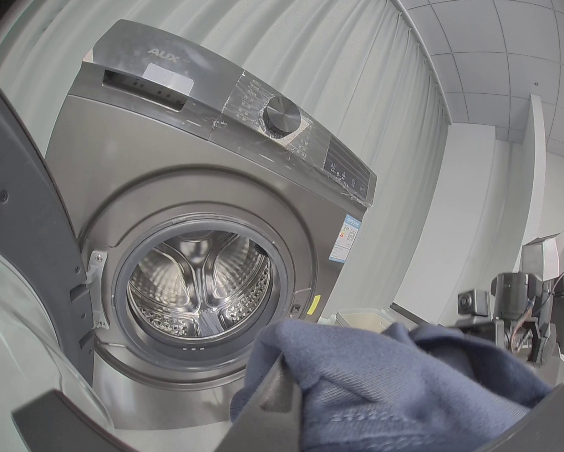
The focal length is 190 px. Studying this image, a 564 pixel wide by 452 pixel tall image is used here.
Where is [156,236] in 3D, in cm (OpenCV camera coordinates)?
(-17.5, 1.2, 23.3)

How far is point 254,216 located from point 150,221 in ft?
0.52

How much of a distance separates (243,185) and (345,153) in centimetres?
21.8

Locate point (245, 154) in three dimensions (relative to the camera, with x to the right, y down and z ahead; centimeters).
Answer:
(-5.3, -10.3, 26.0)

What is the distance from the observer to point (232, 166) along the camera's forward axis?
258 millimetres

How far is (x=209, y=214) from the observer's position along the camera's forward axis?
26.6 centimetres

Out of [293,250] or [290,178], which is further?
[293,250]

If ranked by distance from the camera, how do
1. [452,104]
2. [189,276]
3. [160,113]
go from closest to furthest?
[160,113] < [189,276] < [452,104]

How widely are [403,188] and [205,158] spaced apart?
5.795 ft

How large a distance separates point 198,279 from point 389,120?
1572 mm

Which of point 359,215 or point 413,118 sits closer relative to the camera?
point 359,215

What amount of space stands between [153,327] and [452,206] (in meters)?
2.91

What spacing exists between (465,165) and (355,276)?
7.567ft

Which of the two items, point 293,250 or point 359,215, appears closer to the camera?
point 293,250

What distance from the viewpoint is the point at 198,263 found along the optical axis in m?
0.55

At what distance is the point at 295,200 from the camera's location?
12.76 inches

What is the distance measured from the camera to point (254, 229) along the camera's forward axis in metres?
0.31

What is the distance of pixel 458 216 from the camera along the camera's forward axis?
172.2 cm

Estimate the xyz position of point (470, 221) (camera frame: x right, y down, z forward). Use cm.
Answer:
(230.8, -11.3, 160.4)

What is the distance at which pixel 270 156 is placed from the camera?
277mm

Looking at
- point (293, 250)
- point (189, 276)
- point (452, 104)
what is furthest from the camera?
point (452, 104)

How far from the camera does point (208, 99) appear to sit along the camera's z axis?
0.21m

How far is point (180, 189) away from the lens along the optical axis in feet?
0.79
